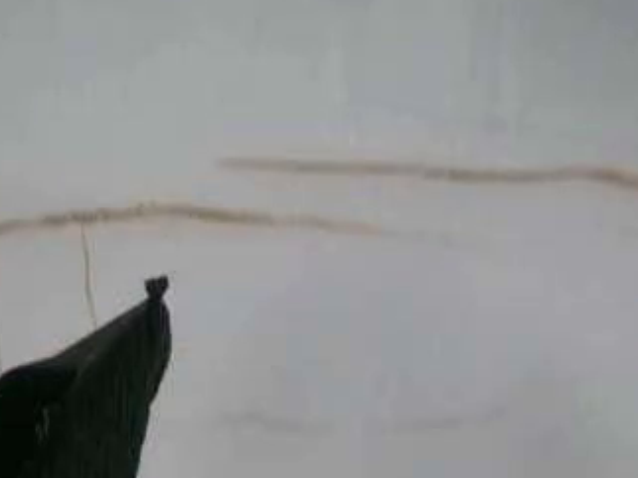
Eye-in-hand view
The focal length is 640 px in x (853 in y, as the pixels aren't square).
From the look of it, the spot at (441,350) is 25.6 centimetres from the camera.
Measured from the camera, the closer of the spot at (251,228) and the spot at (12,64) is the spot at (251,228).
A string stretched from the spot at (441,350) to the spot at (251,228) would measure 10.3 centimetres.
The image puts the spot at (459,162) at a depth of 31.6 centimetres.
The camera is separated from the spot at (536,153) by 31.3 centimetres.
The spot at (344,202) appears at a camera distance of 30.9 centimetres.
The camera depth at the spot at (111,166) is 34.2 centimetres.
